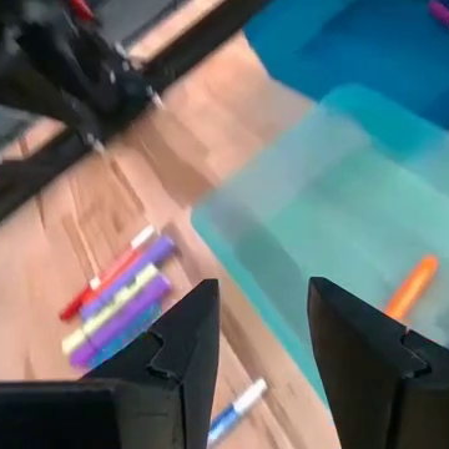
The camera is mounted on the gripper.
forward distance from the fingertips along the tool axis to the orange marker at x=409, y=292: 16.2 centimeters
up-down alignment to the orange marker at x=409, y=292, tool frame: 9.3 centimeters down
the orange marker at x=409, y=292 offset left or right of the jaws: 12.0 centimeters to the right
